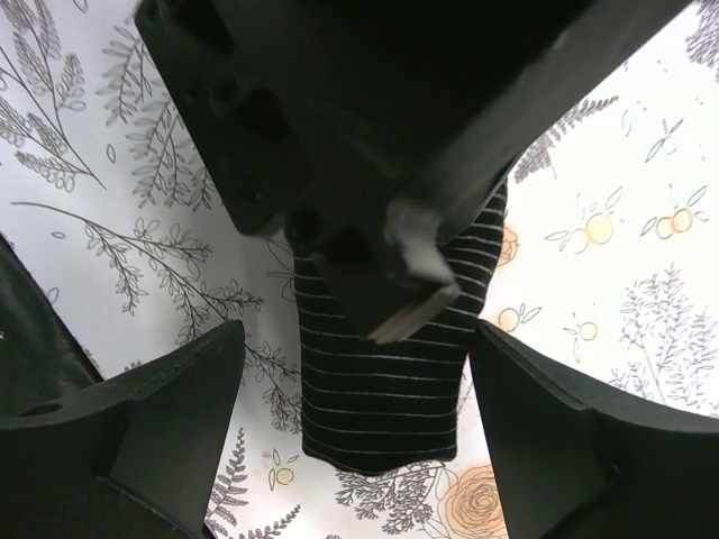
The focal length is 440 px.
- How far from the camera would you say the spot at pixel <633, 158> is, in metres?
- 0.170 m
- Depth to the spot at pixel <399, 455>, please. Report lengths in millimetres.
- 119 mm
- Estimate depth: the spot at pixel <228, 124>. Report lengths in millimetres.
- 53 mm
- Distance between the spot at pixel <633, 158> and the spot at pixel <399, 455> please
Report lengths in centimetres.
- 14.4 cm
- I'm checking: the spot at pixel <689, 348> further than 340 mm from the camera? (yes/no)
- no
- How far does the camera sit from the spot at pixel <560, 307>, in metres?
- 0.180 m
